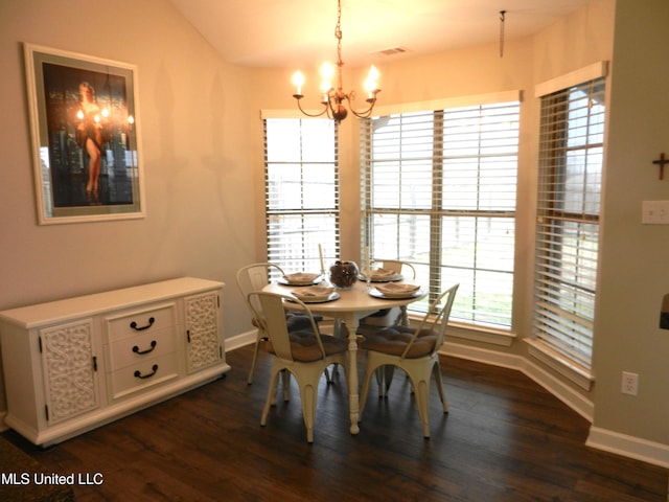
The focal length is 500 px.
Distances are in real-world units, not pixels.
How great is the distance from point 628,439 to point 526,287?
1452 millimetres

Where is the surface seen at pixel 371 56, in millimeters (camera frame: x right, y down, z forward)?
(323, -1690, 4398)

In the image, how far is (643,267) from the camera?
2.58m

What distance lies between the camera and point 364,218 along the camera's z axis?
4848 millimetres

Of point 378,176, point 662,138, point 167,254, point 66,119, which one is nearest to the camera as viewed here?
point 662,138

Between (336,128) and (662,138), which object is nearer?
(662,138)

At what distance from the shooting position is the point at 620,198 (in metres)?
2.62

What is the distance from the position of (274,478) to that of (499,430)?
4.50 ft

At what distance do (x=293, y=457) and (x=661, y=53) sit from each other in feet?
9.12

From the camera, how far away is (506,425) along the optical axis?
308 cm

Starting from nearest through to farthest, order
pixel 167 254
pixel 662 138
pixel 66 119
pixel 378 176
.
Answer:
pixel 662 138 → pixel 66 119 → pixel 167 254 → pixel 378 176

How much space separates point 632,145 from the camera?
2.57 metres

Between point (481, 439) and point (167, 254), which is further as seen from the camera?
point (167, 254)

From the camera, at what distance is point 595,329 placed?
10.2ft

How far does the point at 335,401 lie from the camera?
11.3 ft

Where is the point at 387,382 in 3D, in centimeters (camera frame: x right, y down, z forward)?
(37, 92, 353)

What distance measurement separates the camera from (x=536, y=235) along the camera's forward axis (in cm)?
380

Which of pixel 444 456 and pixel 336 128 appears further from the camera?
pixel 336 128

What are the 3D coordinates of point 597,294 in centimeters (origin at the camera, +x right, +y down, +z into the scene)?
(161, 27, 310)

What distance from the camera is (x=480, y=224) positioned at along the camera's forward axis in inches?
165

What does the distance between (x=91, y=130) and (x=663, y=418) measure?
12.4 feet

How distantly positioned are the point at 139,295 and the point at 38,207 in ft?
2.68

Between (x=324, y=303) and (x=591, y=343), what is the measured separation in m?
1.74
